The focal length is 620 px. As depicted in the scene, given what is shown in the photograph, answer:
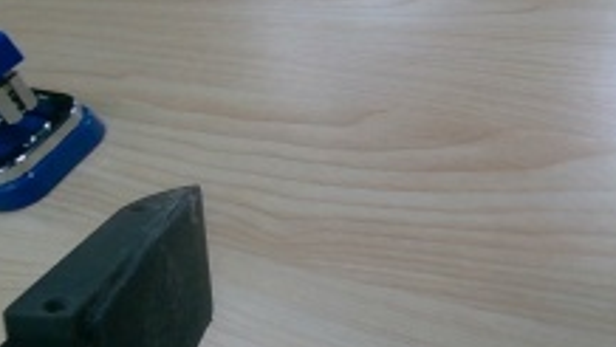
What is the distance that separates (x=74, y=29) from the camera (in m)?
0.370

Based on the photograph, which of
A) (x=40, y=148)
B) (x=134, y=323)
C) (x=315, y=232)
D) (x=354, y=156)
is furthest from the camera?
(x=40, y=148)

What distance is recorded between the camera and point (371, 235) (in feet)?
0.682

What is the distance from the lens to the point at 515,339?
6.58 inches

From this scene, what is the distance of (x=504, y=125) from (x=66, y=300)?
0.198 m

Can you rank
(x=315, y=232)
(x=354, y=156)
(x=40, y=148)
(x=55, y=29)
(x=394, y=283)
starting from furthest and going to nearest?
(x=55, y=29), (x=40, y=148), (x=354, y=156), (x=315, y=232), (x=394, y=283)

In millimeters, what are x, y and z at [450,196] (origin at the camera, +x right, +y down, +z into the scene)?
(51, 8, 213)

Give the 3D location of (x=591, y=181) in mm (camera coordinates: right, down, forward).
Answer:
(100, 3, 204)

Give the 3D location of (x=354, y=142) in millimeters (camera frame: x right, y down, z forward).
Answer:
(19, -12, 246)

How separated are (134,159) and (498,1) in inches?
7.56

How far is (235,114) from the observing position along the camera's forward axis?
10.89 inches

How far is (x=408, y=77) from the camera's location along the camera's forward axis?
272mm

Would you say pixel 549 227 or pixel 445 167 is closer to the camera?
pixel 549 227

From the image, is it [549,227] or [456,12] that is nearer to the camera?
[549,227]

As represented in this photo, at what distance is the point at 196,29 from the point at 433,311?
22.4 centimetres

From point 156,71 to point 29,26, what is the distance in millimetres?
114

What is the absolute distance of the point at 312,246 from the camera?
0.209 meters

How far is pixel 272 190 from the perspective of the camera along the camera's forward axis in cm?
23.5

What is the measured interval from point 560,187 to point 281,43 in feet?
0.540

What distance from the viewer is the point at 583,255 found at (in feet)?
0.598

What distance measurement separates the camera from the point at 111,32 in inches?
14.17

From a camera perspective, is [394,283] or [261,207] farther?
[261,207]

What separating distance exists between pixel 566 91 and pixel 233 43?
6.62 inches
